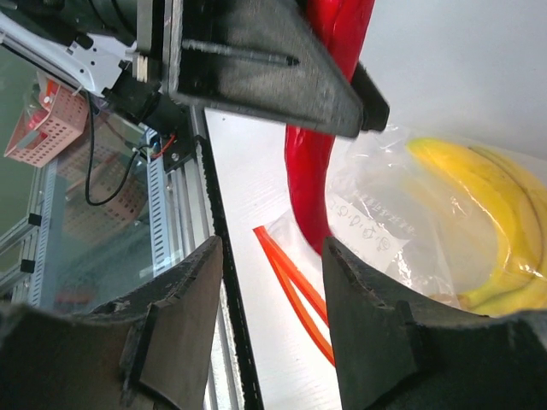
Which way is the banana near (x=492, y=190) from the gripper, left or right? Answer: right
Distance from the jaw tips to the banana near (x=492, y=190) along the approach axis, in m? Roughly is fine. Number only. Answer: 0.08
